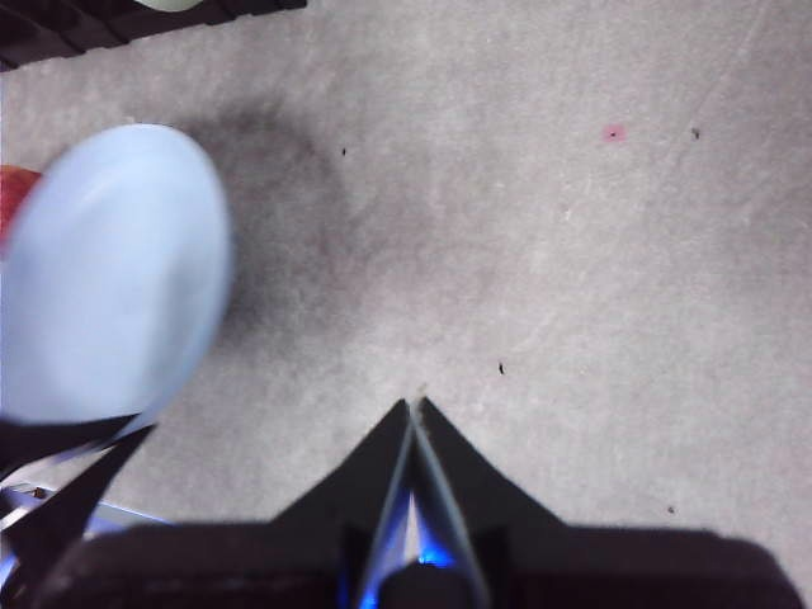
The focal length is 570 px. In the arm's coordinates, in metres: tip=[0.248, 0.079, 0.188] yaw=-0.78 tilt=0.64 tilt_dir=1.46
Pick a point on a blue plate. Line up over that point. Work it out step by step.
Blue plate: pixel (109, 273)
Where the gripper would land: (559, 391)
Error right in the picture: about -0.256 m
Error up in the picture: about 0.066 m
Picture right, in the arm's axes = (cos(yaw), sin(yaw)) = (cos(-0.78), sin(-0.78)) = (0.711, -0.703)
Picture up, in the arm's axes = (-sin(yaw), cos(yaw)) = (0.703, 0.711)
Move = error right * picture right + error up * picture up = -0.256 * (0.711, -0.703) + 0.066 * (0.703, 0.711) = (-0.136, 0.227) m
Target = tip + move = (0.248, 0.079) + (-0.136, 0.227) = (0.112, 0.306) m
Length of the move = sqrt((-0.136)^2 + 0.227^2) = 0.265 m
Lined up to begin with (within 0.02 m)? 0.265 >= 0.02, so no
